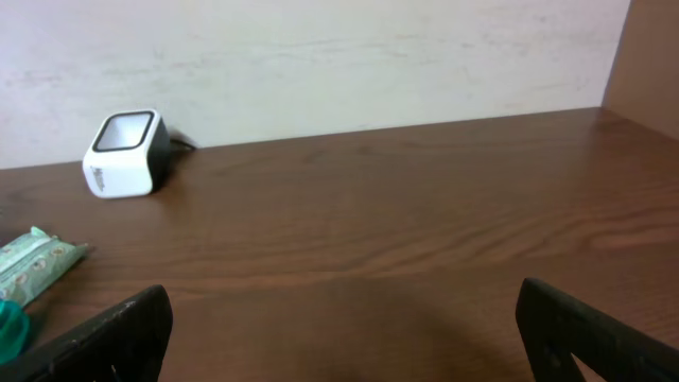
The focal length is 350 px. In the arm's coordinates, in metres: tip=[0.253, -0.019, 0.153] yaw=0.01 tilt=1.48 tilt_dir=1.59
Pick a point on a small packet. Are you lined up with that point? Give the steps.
Small packet: at (38, 258)
Going straight down, the gripper lands: below the image
Gap right in the image ≈ -0.307 m
Gap up in the image ≈ 0.191 m
Image right, in the arm's axes = (cos(yaw), sin(yaw)) = (cos(0.01), sin(0.01)) = (1.000, 0.010)
Image up, in the arm's axes = (-sin(yaw), cos(yaw)) = (-0.010, 1.000)
Move = gap right × image right + gap up × image up = -0.307 × (1.000, 0.010) + 0.191 × (-0.010, 1.000) = (-0.309, 0.188) m
Target = tip + move = (0.253, -0.019) + (-0.309, 0.188) = (-0.056, 0.169) m
Length of the move = √((-0.309)² + 0.188²) = 0.362 m
Lined up (within 0.02 m)? 0.362 ≥ 0.02, so no
